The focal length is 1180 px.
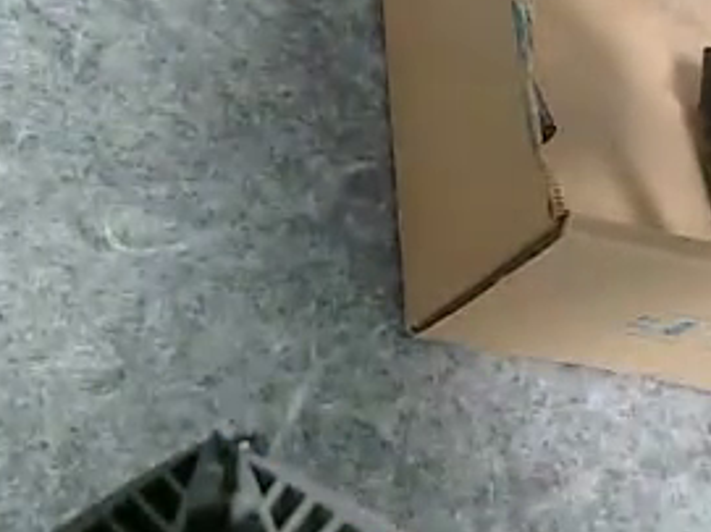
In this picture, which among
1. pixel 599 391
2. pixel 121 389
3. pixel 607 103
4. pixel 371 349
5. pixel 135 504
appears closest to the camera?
pixel 135 504

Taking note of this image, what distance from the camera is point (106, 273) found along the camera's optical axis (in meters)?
0.210

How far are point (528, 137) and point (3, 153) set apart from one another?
0.305 ft

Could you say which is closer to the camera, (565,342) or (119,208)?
(119,208)

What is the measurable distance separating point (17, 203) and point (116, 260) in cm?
2.0

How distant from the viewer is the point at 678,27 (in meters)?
0.315

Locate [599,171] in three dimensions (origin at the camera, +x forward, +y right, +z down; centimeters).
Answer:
(27.8, 5.7, -2.2)

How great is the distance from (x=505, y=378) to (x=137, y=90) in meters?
0.093

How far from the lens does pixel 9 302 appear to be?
199 millimetres

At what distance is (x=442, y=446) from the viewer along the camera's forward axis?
22.8 cm

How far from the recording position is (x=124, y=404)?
0.660ft

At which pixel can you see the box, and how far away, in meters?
(460, 56), 0.230 meters

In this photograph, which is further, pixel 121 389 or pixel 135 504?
pixel 121 389

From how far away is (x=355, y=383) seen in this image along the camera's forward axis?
225 mm

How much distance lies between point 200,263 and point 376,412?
44 millimetres

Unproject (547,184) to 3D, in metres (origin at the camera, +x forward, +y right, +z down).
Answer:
(0.198, 0.032, -0.013)

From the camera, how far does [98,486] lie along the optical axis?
0.633 ft

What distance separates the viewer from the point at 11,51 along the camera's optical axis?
22.0cm
